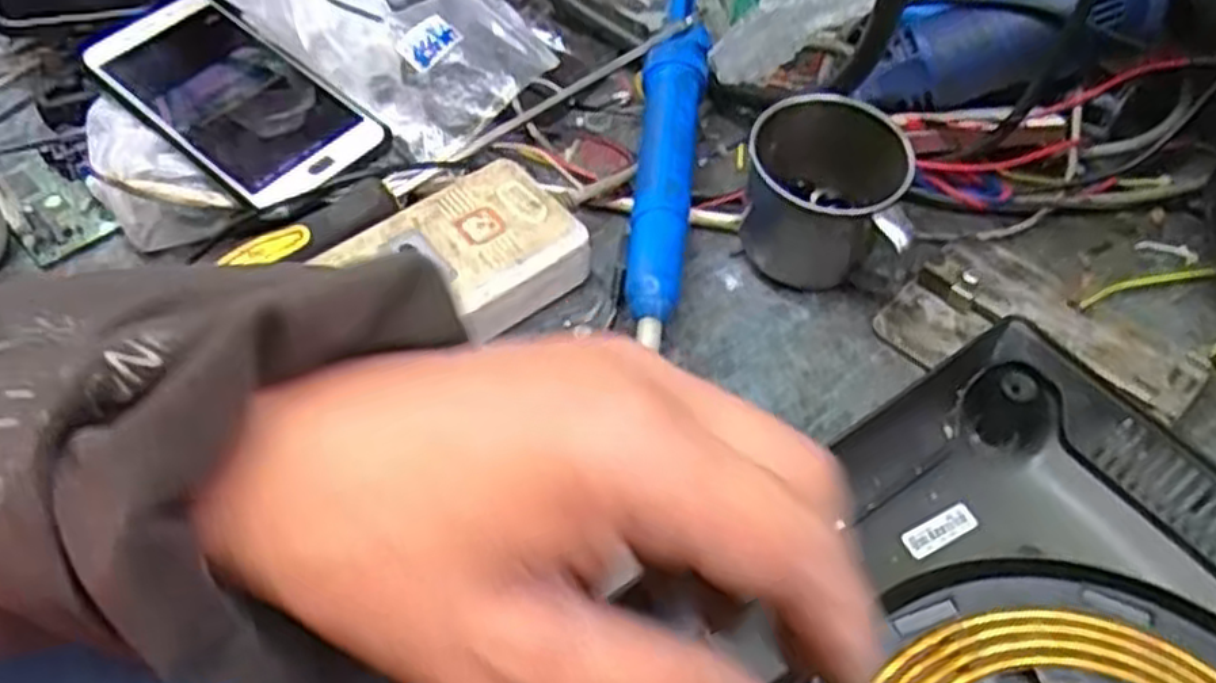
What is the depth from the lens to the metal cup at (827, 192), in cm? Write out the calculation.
Edge pixels: (824, 93), (824, 292)
Actual size across the line of sight: about 9.1 cm
Apparent size = 292 - 93 = 199 px
Focal length: about 960 px
Distance = focal length * actual size / apparent size = 960 * 9.1 / 199 = 43.9 cm
